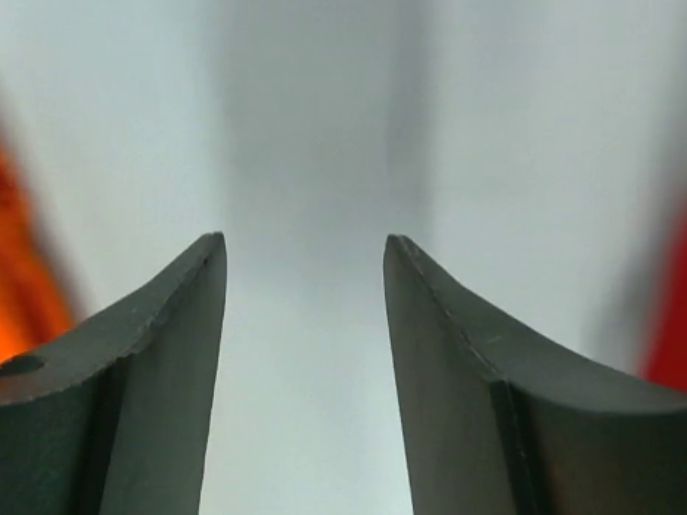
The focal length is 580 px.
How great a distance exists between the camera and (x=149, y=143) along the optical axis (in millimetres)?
189

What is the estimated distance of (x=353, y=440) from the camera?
208 mm

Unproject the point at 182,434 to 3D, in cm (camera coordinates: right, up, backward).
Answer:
(-3.1, -3.4, -10.8)

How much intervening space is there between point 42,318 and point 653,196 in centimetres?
20.3

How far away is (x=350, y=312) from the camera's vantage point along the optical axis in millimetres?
198

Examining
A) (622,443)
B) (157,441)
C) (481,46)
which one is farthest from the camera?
(481,46)

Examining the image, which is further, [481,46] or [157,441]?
[481,46]

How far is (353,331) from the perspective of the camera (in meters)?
0.20

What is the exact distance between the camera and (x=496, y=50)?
0.18 m

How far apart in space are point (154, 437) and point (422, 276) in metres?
0.06

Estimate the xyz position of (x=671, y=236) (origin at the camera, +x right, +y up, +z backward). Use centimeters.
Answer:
(10.2, 0.6, -18.6)

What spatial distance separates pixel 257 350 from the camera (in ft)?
0.66

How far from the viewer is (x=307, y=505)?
0.706ft

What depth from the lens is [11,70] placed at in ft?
0.61

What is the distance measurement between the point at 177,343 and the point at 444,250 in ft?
0.36

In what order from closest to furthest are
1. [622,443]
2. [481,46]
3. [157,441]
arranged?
[622,443] → [157,441] → [481,46]

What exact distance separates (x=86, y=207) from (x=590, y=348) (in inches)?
7.00

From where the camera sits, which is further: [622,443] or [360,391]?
[360,391]

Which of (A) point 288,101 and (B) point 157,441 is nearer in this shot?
(B) point 157,441

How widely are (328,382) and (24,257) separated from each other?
0.373 ft

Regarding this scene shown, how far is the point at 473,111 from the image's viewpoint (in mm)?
181

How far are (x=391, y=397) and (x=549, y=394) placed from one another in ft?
0.47

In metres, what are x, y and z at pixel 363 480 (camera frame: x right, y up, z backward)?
(0.007, -0.082, -0.212)
